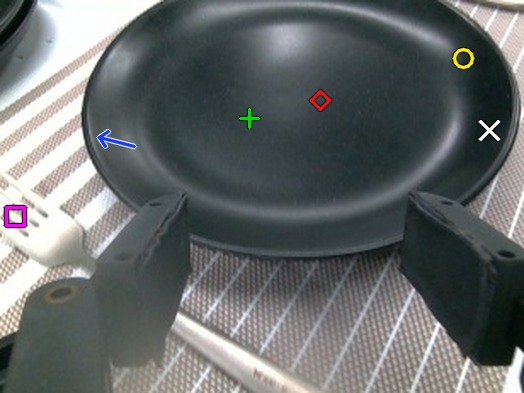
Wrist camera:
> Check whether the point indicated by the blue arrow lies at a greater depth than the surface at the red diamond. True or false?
False.
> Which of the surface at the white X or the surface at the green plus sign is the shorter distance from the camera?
surface at the white X
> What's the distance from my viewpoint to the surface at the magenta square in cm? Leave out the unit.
18.0
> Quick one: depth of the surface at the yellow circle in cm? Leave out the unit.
18.9
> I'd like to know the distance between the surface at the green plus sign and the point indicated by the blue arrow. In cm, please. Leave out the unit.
7.4
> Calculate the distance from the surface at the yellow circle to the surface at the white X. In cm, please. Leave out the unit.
5.2
